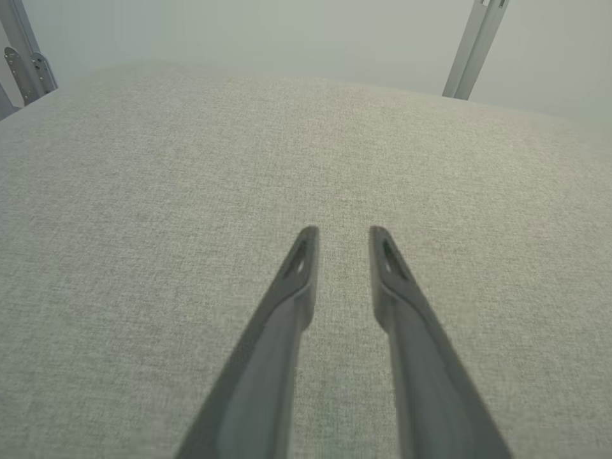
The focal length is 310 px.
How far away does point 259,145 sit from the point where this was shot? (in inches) It's 10.2 inches away.
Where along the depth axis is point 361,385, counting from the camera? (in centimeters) 14.3 centimeters from the camera.
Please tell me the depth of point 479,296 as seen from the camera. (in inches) Roughly 6.9 inches.
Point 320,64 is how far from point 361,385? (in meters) It comes to 0.683 meters.
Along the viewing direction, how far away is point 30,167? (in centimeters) I'd say 22.1 centimeters.
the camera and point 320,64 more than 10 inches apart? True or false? true
